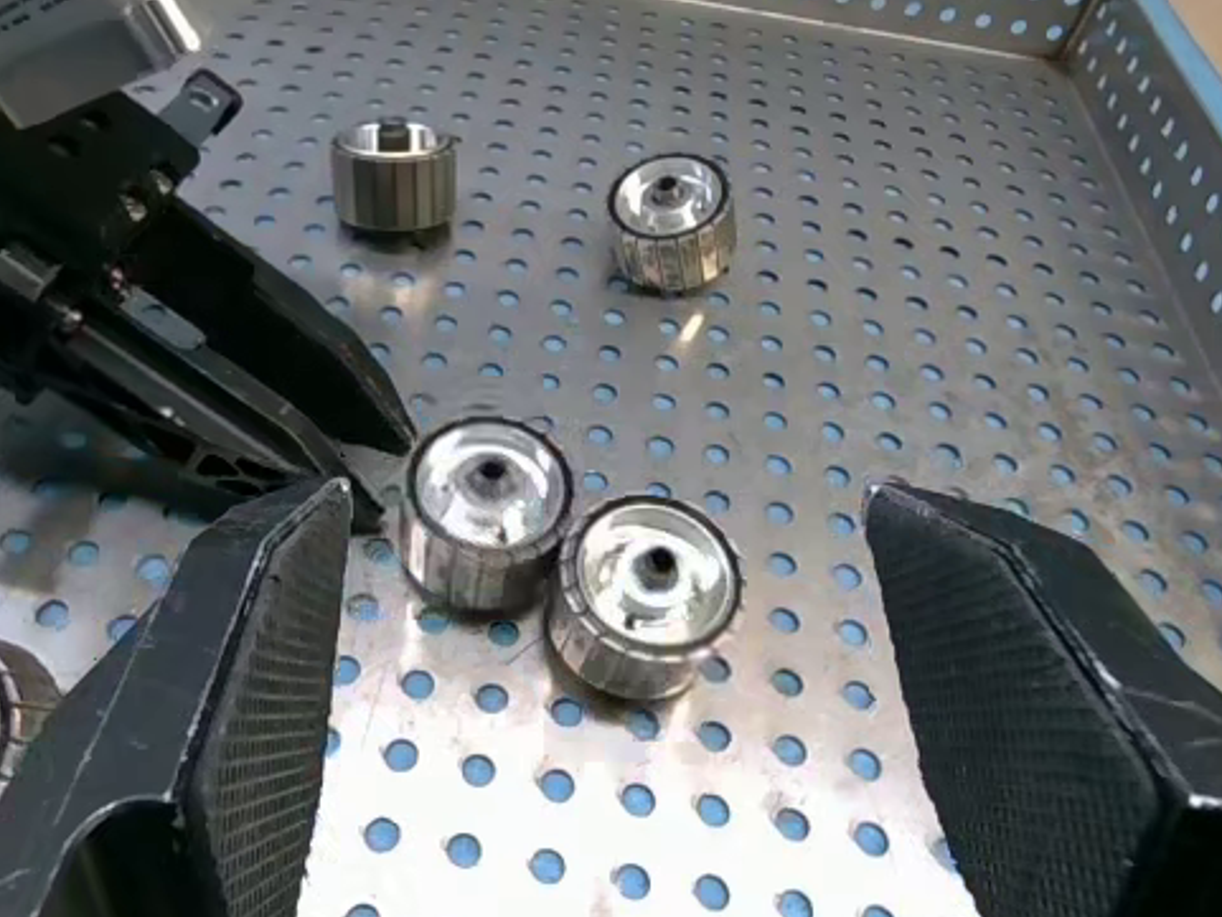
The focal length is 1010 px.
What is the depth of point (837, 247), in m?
0.321
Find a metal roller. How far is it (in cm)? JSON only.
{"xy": [489, 481], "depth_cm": 21.3}
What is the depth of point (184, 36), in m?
0.145
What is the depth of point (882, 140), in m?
0.371
